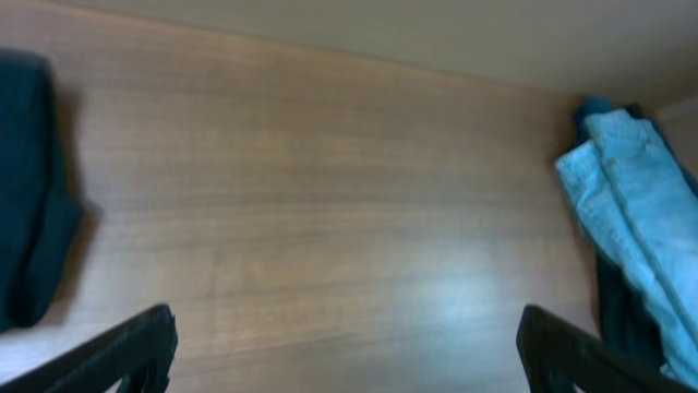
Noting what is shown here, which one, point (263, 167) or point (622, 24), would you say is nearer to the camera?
point (263, 167)

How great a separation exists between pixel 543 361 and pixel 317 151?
1.271 feet

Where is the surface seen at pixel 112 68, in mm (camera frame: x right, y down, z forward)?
(-262, -143, 387)

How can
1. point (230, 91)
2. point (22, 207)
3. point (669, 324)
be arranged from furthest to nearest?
point (669, 324) → point (230, 91) → point (22, 207)

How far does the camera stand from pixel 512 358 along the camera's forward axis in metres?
0.454

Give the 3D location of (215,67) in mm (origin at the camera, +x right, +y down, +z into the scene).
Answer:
(-165, -160, 434)

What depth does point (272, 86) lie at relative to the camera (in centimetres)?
45.4

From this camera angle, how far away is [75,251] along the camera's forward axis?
1.054 feet

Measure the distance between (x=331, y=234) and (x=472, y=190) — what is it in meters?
0.235

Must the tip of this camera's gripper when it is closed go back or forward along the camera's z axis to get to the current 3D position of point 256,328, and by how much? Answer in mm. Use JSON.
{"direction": "forward", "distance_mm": 262}

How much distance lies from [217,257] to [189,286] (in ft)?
0.126

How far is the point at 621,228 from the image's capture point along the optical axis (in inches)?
21.47

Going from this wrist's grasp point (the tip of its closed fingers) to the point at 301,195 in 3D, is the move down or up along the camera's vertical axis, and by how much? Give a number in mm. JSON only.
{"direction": "up", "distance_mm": 35}

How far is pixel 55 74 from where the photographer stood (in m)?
0.363

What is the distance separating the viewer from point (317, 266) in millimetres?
400

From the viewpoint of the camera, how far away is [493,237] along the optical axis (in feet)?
1.670

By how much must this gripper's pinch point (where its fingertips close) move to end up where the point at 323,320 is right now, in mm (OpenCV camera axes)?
(-28, 100, 288)

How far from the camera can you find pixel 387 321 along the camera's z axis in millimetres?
410

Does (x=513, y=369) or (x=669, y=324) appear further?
(x=669, y=324)

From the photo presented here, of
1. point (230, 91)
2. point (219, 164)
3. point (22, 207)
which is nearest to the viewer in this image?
point (22, 207)

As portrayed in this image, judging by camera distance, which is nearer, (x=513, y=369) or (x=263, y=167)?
(x=263, y=167)

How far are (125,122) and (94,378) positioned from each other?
38.0 centimetres

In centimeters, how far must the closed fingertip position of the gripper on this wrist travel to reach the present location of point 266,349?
29.6

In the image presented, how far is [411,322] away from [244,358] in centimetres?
19.2

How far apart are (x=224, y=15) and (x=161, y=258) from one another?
0.295 meters

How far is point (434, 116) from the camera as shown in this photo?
21.41 inches

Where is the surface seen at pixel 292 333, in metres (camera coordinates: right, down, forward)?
(-0.059, 0.141, 0.367)
